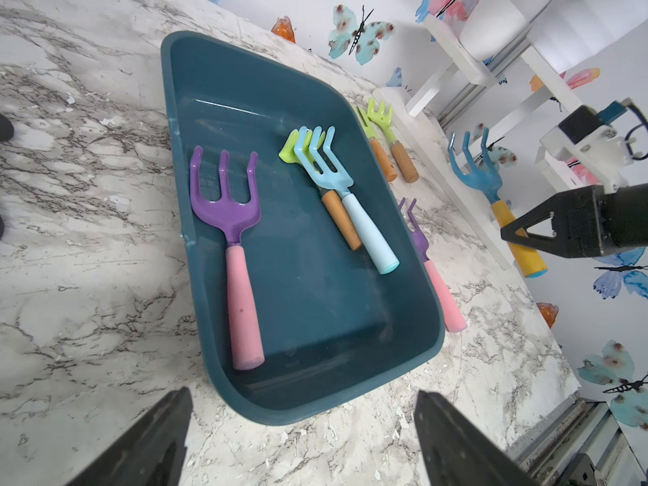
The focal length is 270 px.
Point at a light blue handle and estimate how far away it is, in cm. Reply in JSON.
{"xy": [385, 260], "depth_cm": 31.2}
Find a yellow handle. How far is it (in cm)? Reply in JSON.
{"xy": [529, 258], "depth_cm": 31.3}
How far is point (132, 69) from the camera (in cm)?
31.1
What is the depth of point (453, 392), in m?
0.344
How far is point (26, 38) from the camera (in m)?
0.263
